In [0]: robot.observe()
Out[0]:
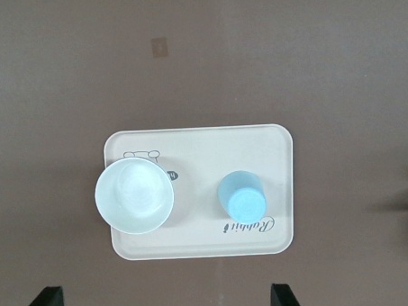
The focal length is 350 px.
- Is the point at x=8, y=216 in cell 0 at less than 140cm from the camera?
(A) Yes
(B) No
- (A)
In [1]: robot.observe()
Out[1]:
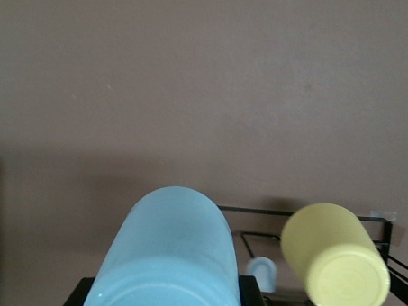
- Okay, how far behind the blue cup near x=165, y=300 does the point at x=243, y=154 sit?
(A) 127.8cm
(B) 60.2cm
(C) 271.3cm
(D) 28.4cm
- (D)
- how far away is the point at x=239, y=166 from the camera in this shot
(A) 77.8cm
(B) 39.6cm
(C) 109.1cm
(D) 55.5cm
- (B)
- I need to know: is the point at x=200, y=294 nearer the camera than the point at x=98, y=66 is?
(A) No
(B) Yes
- (B)
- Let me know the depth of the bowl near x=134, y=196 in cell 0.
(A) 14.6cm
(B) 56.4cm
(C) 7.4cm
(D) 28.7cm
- (B)
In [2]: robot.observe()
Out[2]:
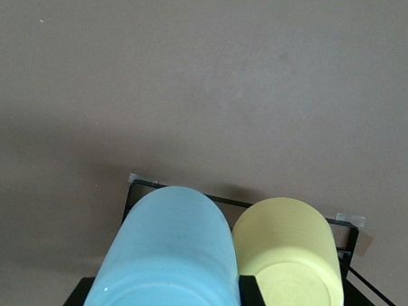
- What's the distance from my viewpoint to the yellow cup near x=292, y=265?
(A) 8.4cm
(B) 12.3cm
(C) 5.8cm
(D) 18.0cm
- (D)
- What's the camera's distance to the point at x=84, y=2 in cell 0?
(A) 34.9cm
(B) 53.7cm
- (B)
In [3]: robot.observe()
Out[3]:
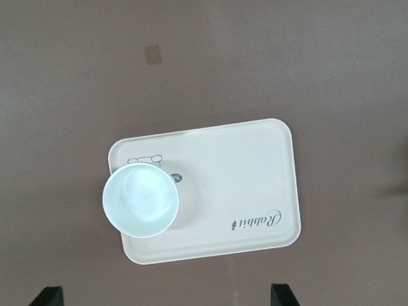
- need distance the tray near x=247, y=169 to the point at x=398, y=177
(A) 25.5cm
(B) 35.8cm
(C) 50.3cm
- (A)
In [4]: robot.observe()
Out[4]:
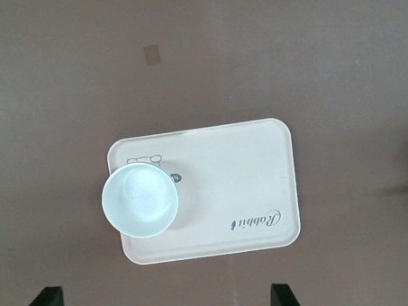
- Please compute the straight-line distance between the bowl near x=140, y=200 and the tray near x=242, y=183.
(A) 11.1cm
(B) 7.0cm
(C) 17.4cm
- (C)
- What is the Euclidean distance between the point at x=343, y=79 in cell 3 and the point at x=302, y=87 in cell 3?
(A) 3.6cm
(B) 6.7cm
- (B)
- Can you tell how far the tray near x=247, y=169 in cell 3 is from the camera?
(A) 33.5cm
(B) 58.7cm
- (B)
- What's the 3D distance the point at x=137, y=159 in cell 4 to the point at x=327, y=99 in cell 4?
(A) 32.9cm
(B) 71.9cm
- (A)
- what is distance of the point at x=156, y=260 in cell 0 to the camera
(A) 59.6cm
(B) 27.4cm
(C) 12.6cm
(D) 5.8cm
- (A)
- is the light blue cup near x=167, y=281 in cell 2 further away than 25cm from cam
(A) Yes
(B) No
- (B)
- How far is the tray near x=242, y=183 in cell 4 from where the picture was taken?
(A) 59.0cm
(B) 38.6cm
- (A)
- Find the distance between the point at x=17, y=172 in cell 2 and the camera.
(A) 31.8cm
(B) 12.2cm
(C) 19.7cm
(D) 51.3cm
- (A)
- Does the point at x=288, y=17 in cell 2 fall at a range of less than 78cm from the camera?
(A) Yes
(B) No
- (A)
